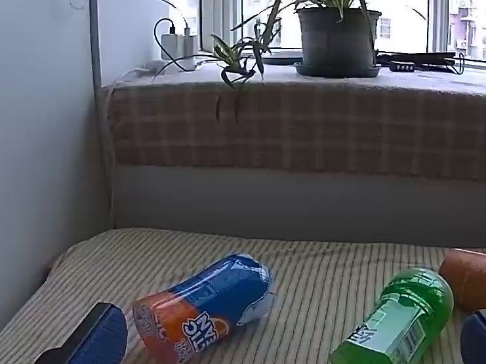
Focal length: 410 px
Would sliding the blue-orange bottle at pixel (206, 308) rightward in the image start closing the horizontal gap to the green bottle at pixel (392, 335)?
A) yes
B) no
A
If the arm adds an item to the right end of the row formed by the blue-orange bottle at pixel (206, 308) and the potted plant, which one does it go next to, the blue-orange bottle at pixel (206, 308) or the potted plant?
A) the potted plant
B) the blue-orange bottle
A
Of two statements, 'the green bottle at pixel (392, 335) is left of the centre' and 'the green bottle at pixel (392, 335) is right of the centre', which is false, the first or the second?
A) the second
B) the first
B
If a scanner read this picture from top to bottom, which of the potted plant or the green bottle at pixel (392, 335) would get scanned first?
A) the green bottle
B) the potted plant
B
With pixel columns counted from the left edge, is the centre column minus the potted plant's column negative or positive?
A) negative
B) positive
A
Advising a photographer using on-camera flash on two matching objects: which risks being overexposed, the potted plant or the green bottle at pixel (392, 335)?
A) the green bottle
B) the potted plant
A
